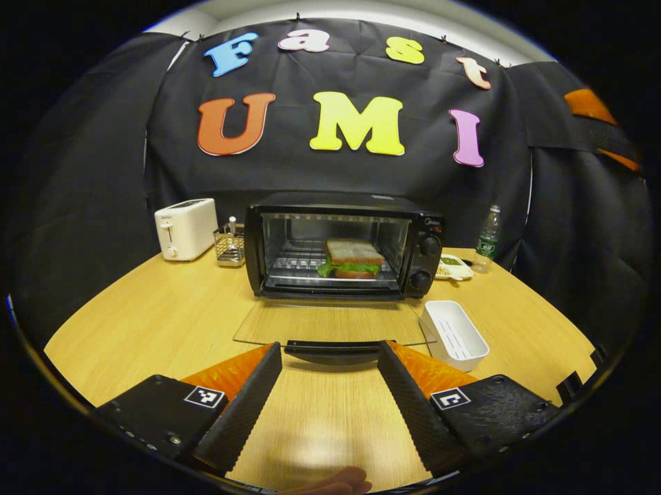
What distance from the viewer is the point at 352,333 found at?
333 millimetres

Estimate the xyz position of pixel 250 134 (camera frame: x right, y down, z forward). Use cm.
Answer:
(-29.9, -48.0, 68.0)

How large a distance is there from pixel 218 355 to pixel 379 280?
1.051 ft

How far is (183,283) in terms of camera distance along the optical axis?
434mm

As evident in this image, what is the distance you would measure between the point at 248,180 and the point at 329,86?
532mm

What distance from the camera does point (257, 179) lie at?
732mm

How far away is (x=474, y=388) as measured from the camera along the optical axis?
59 mm

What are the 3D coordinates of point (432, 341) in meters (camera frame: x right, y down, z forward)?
(0.153, 0.161, 0.279)

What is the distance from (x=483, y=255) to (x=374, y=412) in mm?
564

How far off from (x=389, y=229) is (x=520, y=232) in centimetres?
96.3

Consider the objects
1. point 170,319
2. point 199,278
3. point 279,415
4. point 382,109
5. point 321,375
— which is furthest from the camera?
point 382,109

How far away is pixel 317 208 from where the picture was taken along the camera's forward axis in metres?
0.342

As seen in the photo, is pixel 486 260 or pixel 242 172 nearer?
pixel 486 260

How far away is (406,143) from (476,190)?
15.08 inches

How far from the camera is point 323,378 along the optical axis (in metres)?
0.240

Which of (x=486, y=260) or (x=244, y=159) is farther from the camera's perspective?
(x=244, y=159)

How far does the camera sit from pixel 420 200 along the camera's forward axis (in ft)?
2.564

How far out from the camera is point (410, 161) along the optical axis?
72.7 centimetres

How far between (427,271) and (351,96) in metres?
0.771

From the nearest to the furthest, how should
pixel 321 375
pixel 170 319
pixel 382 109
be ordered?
pixel 321 375, pixel 170 319, pixel 382 109

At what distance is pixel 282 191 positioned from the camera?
2.471 ft

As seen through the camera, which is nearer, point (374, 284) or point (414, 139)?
point (374, 284)

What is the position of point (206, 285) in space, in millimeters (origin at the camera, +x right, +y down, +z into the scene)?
(-283, 97, 441)
